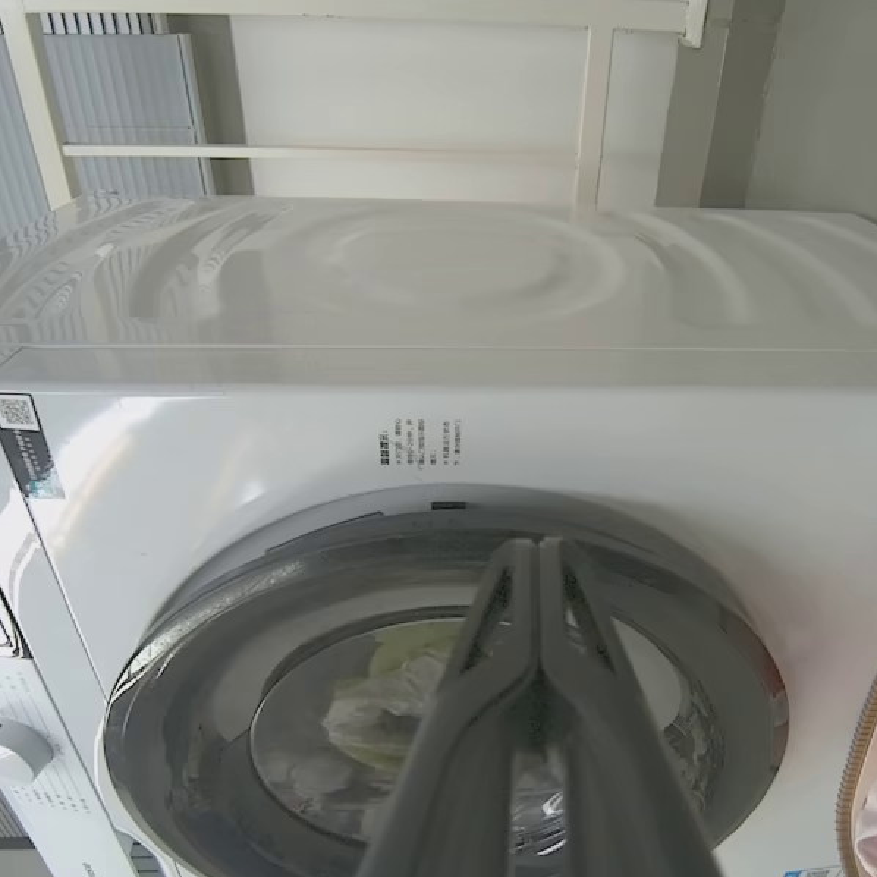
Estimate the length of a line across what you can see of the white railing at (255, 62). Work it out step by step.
Real span ~ 74.8 cm
Edges: (12, 62), (610, 62)
Span in pixels = 610 - 12 = 598 px
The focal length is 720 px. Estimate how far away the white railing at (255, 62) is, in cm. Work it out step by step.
Distance = focal length * real span / span in pixels = 720 * 74.8 / 598 = 90.1 cm
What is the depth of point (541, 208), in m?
0.700
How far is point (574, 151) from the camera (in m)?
1.009
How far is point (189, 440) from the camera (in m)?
0.372
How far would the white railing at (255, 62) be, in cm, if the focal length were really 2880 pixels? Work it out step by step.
Distance = focal length * real span / span in pixels = 2880 * 74.8 / 598 = 360.2 cm
